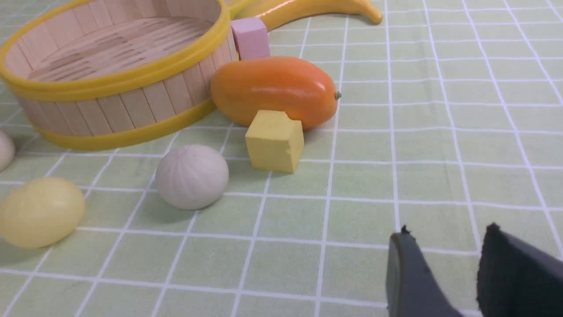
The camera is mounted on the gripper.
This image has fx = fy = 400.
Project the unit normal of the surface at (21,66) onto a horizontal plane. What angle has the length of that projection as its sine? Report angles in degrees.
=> roughly 80°
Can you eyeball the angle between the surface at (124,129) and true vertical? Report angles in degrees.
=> roughly 1°
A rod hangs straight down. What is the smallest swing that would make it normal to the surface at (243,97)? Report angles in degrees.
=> roughly 65°
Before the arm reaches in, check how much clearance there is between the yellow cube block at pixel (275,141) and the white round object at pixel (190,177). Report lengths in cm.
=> roughly 2.1 centimeters
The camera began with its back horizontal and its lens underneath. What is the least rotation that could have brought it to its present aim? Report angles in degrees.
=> roughly 48°
